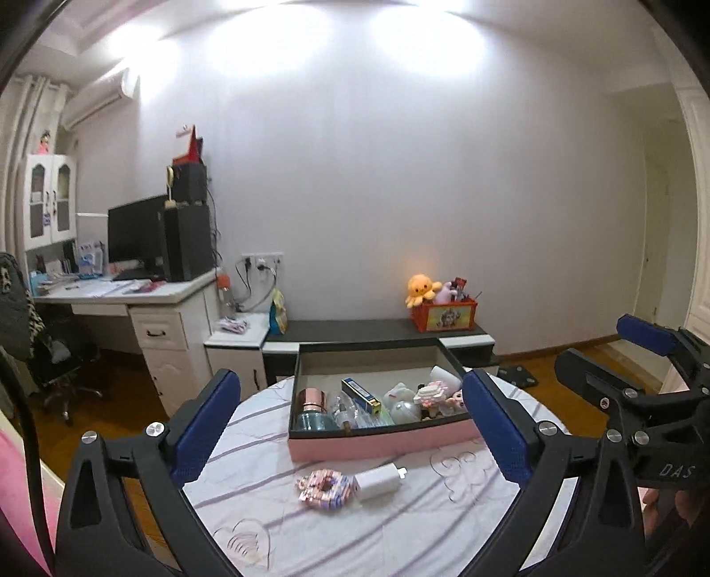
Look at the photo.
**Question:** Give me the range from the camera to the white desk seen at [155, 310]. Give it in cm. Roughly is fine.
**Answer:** 94 cm

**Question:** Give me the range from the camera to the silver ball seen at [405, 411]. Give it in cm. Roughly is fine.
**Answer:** 34 cm

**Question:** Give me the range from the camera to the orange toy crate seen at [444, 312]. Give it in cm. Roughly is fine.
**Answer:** 136 cm

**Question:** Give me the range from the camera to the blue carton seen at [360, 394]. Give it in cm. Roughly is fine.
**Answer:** 36 cm

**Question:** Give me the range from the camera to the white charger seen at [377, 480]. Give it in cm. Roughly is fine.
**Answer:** 24 cm

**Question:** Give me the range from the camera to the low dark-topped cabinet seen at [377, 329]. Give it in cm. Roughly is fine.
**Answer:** 145 cm

